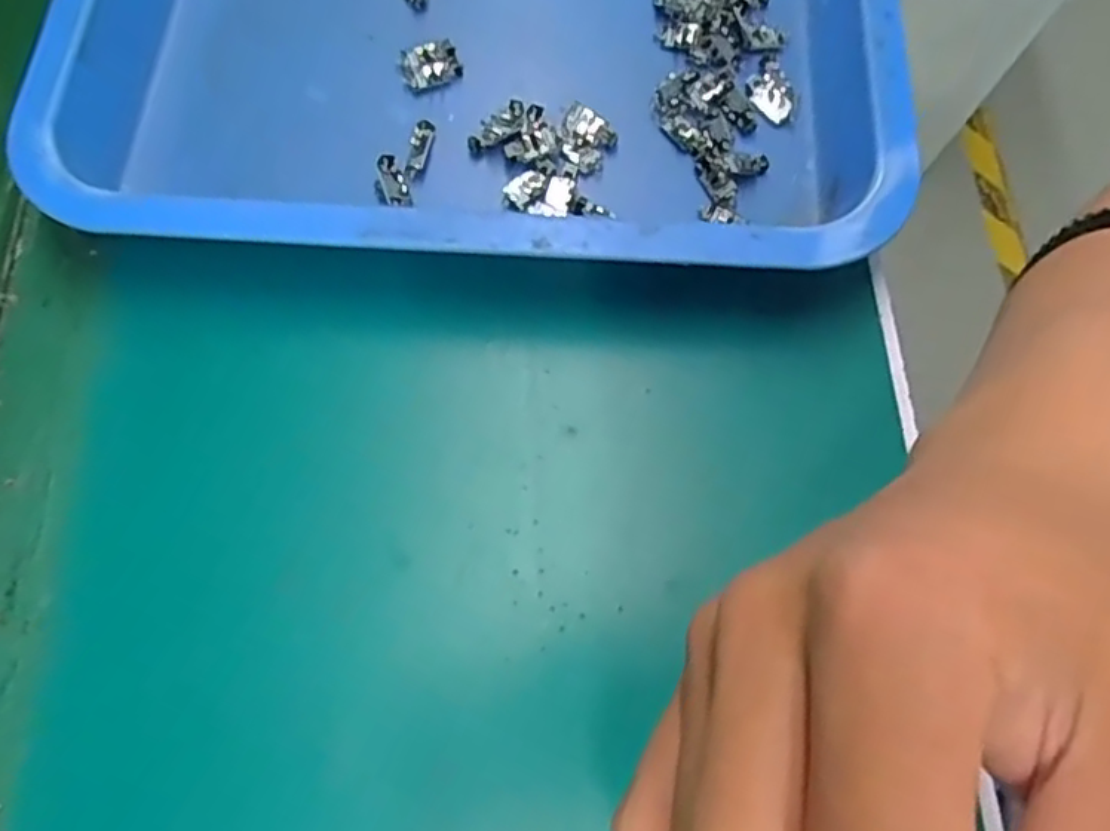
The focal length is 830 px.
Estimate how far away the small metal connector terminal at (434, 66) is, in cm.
36.1
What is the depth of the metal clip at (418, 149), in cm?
34.5
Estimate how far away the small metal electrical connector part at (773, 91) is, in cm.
36.3
